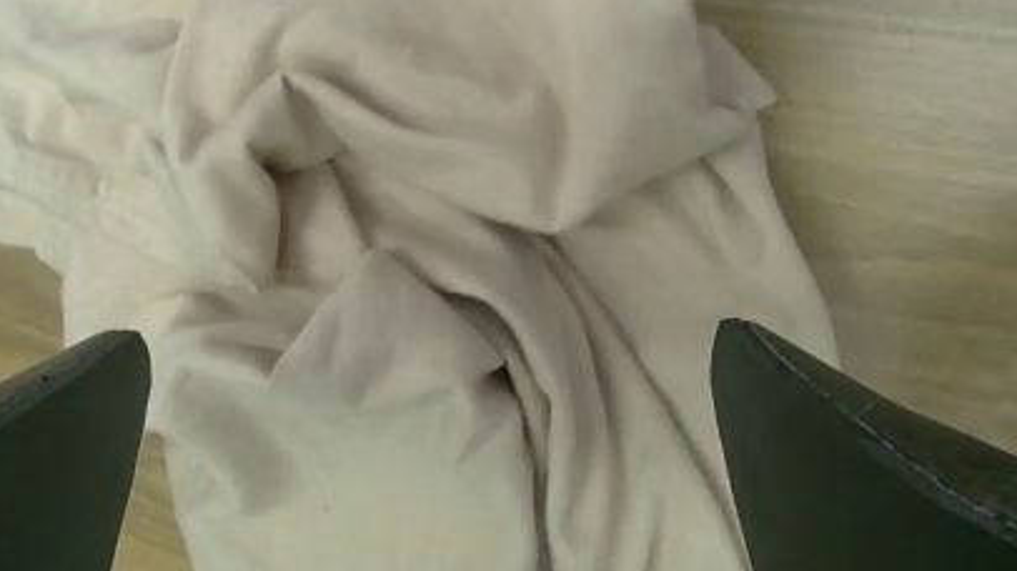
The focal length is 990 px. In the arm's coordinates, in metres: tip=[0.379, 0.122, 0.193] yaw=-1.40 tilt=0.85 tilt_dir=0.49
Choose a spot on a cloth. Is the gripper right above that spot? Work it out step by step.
Cloth: at (397, 149)
Where the gripper would land: (627, 243)
Gap right in the image ≈ -0.068 m
Gap up in the image ≈ 0.029 m
Image right, in the arm's axes = (cos(yaw), sin(yaw)) = (cos(-1.40), sin(-1.40)) = (0.170, -0.985)
Image up, in the arm's axes = (-sin(yaw), cos(yaw)) = (0.985, 0.170)
Move = gap right * image right + gap up * image up = -0.068 * (0.170, -0.985) + 0.029 * (0.985, 0.170) = (0.017, 0.072) m
Goal = tip + move = (0.379, 0.122) + (0.017, 0.072) = (0.396, 0.194) m
Length of the move = sqrt(0.017^2 + 0.072^2) = 0.074 m
Lined up (within 0.02 m)? 0.074 >= 0.02, so no
